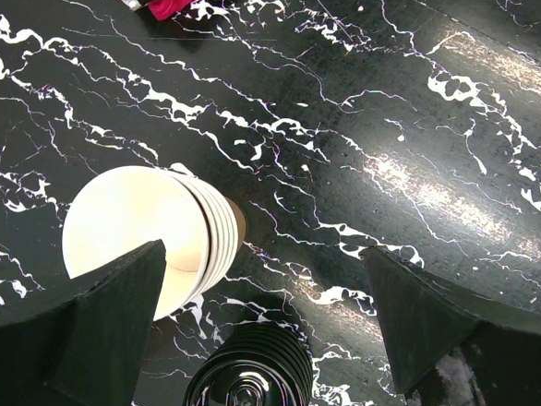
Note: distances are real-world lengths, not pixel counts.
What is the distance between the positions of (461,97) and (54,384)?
35.2 cm

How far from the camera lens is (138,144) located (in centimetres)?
36.6

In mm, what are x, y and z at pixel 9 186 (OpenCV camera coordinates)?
(-285, -18, 390)

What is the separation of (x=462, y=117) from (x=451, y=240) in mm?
110

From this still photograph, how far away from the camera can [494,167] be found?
314mm

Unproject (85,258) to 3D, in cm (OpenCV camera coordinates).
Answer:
(-11.2, 3.4, 21.6)

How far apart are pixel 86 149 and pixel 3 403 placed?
357 mm

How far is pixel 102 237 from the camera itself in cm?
22.9

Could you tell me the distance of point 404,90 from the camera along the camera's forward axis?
32.6cm

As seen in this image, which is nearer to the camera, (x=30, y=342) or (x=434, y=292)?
(x=30, y=342)

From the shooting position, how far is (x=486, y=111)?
31.5cm

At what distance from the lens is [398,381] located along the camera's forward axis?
0.11 meters

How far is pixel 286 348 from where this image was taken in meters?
0.29

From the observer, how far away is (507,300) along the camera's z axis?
312 millimetres

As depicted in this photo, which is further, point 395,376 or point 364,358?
point 364,358

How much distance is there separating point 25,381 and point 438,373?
8.9cm

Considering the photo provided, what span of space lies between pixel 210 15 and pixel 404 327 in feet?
1.14

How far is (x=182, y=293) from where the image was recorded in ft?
0.76

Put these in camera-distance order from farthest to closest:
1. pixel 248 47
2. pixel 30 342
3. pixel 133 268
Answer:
1. pixel 248 47
2. pixel 133 268
3. pixel 30 342

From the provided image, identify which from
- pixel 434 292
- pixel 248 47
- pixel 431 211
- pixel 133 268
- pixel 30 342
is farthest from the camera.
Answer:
pixel 248 47

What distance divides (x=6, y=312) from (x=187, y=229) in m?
0.21

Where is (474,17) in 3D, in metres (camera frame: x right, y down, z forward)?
(0.181, -0.165, 0.317)

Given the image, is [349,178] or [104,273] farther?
[349,178]
